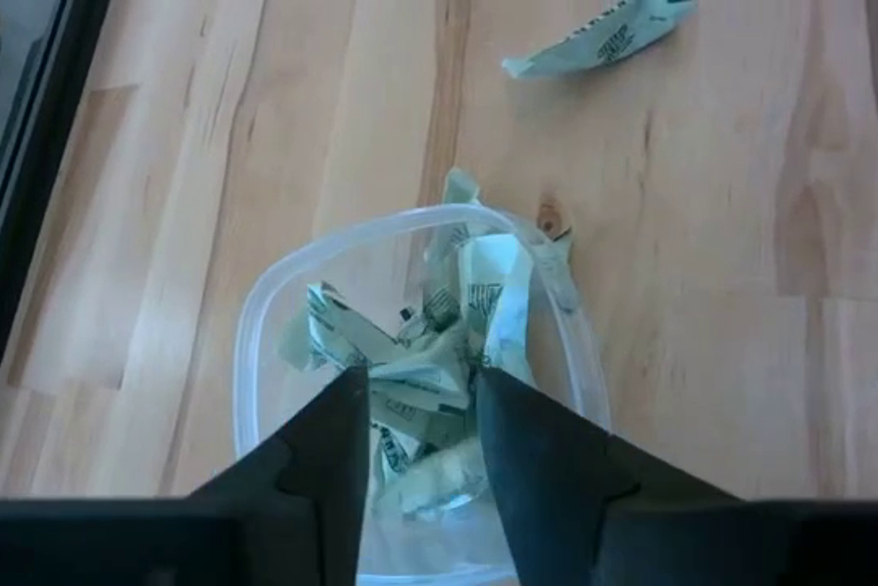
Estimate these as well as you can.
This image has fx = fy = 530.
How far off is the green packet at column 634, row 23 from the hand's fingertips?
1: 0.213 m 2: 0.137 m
2
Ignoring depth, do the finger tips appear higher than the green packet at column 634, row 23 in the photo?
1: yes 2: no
2
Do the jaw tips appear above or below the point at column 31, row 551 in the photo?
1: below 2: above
2
